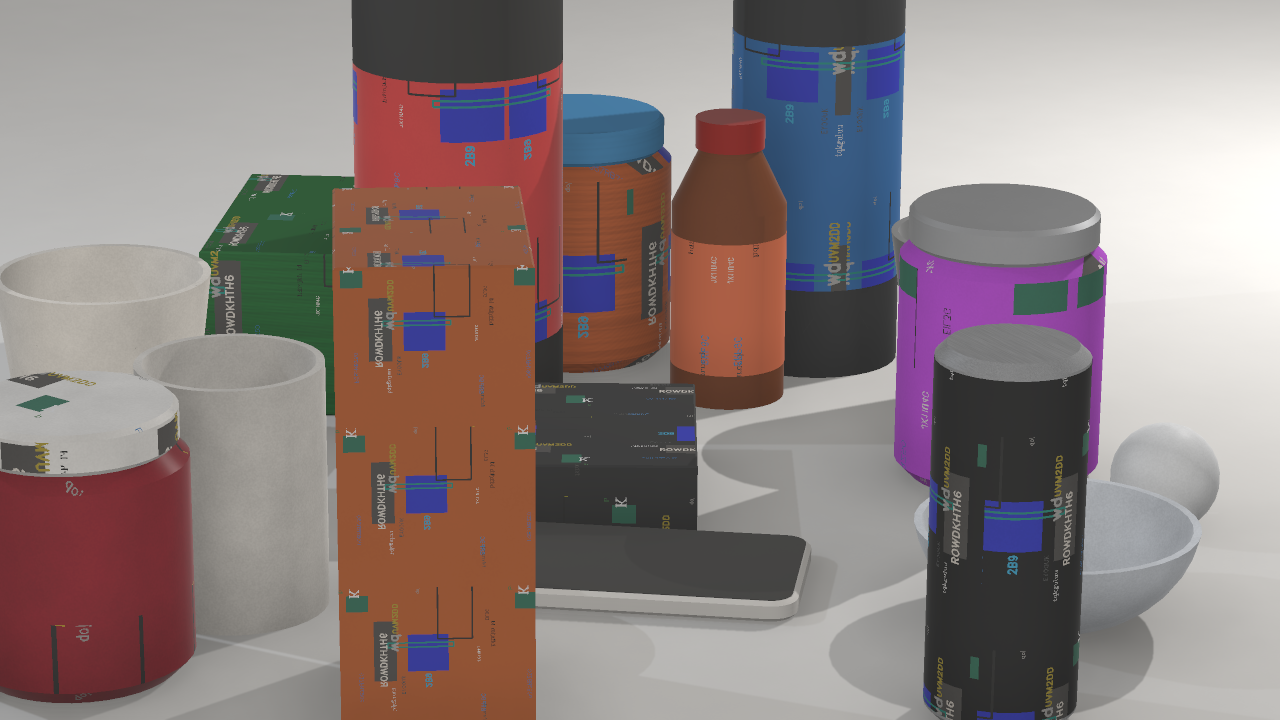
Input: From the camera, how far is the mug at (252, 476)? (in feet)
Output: about 4.3 feet
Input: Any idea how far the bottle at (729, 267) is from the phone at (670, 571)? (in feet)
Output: about 0.7 feet
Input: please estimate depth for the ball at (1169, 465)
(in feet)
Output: about 4.7 feet
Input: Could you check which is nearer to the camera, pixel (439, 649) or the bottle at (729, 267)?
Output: pixel (439, 649)
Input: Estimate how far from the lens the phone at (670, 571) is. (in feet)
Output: about 4.5 feet
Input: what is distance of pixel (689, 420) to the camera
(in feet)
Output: about 4.9 feet
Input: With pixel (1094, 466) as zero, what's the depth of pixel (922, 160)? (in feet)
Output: about 1.6 feet
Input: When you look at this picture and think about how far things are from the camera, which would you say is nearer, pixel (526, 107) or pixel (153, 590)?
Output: pixel (153, 590)
